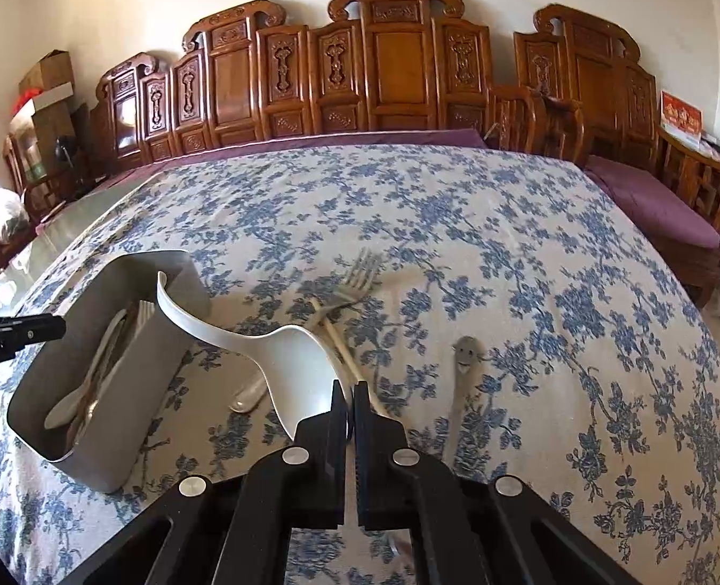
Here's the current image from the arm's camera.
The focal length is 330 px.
Query: distance from camera to pixel (477, 419) in centimeters?
Result: 18.3 cm
Query: Between pixel (130, 183) and the metal fork at (352, 285), which is further from where the shot was taken?
Result: Pixel (130, 183)
Query: Quick one: depth of the white ladle at (266, 346) in centimeters?
Result: 14.8 cm
Query: which is deeper pixel (264, 534) or pixel (93, 198)
Result: Pixel (93, 198)
